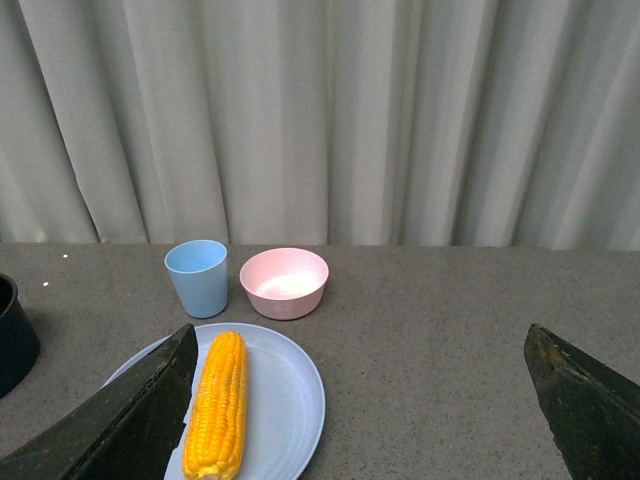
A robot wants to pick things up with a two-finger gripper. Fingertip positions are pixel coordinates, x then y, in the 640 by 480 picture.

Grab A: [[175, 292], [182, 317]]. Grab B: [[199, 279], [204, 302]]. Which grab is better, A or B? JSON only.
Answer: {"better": "B", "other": "finger_hits_object"}

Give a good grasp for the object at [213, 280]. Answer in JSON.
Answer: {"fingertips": [[163, 290], [235, 281]]}

